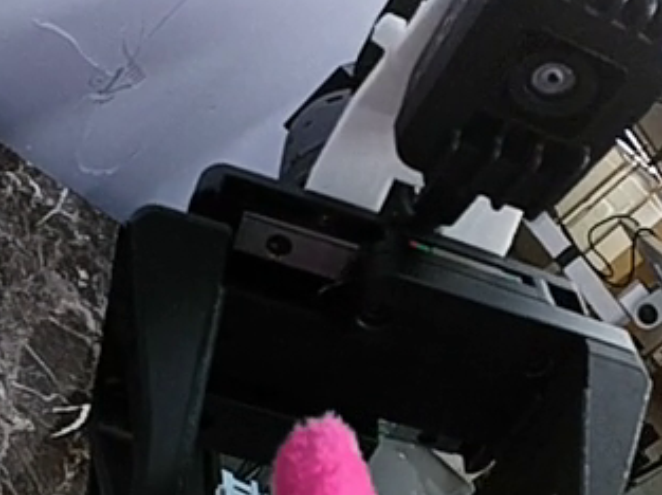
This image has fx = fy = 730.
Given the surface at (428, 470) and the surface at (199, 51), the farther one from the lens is the surface at (428, 470).
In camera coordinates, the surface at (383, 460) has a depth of eighty centimetres.
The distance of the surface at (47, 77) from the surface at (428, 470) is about sixty-three centimetres.
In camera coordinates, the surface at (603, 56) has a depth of eleven centimetres.
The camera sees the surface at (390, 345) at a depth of seventeen centimetres.
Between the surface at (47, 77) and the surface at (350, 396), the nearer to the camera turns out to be the surface at (350, 396).
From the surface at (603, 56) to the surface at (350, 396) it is ten centimetres.
